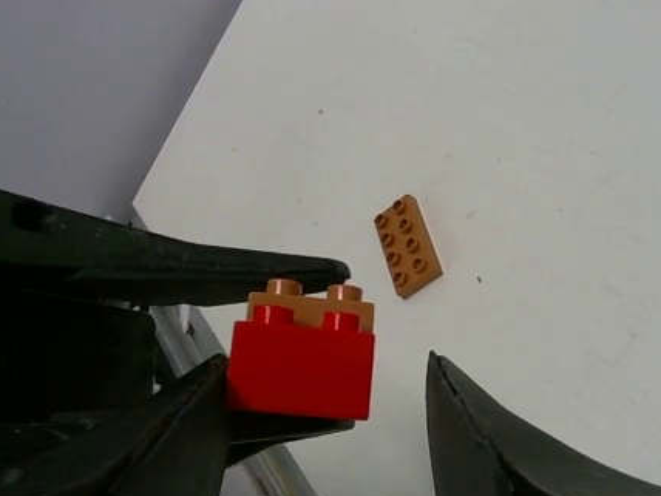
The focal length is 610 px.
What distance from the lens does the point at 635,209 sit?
0.298 metres

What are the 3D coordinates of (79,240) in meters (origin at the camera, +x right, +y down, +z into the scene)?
(-0.062, -0.002, 0.154)

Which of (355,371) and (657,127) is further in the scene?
(657,127)

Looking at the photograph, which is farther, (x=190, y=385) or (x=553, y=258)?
(x=553, y=258)

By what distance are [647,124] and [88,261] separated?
281 millimetres

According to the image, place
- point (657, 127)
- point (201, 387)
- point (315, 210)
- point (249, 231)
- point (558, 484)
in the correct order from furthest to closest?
1. point (249, 231)
2. point (315, 210)
3. point (657, 127)
4. point (201, 387)
5. point (558, 484)

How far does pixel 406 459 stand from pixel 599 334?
132mm

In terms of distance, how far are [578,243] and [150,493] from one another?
28.0 cm

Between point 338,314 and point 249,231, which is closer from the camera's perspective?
point 338,314

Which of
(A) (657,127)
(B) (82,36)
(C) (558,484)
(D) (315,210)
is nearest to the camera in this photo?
(C) (558,484)

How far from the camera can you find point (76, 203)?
75.3 centimetres

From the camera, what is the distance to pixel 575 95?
1.139ft

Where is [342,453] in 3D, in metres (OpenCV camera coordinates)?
(0.007, 0.132, 0.380)

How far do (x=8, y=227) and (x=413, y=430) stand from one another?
0.261 meters

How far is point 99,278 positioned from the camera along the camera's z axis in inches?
6.03

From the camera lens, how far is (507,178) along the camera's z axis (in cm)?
36.2

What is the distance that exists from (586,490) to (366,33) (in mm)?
488

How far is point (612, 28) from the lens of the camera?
345 mm

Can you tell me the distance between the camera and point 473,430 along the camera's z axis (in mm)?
94

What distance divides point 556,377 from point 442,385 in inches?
7.97

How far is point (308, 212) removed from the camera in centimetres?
48.9

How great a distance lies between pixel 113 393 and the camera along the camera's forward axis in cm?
18.7

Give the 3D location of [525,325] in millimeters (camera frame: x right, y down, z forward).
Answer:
(105, 41, 319)
